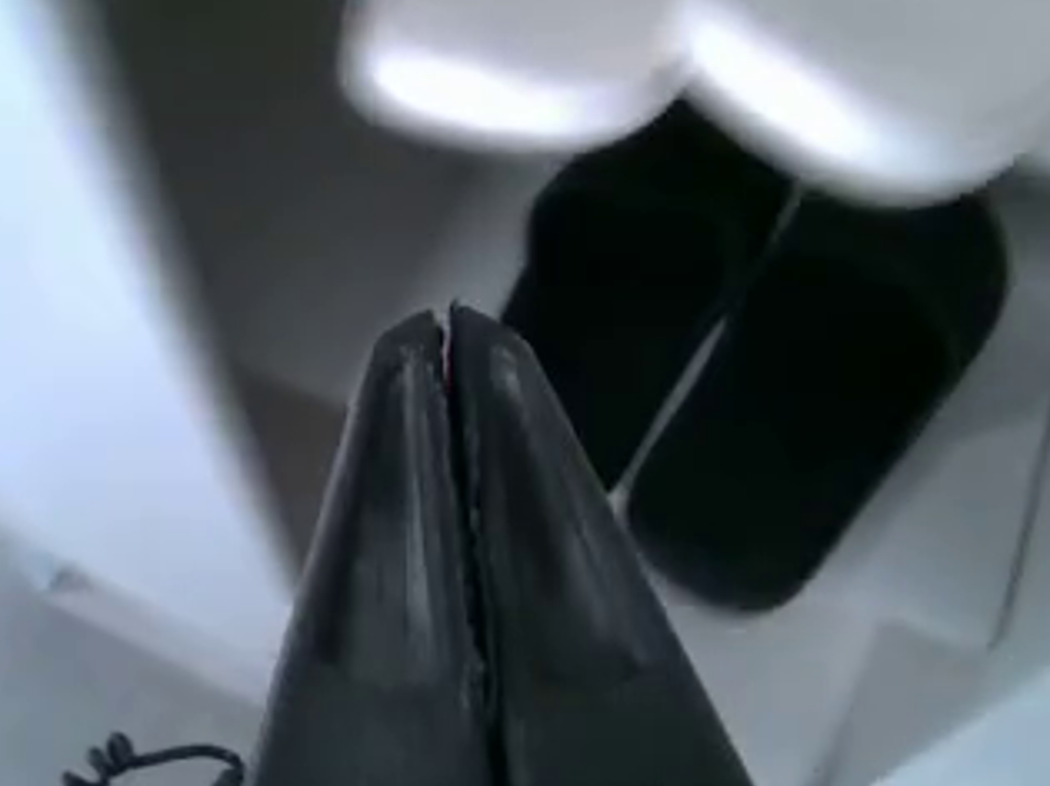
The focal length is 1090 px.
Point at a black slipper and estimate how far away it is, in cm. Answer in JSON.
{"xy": [875, 304], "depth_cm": 47.5}
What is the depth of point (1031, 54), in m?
0.250
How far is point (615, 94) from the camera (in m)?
0.267
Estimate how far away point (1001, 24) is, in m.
0.254
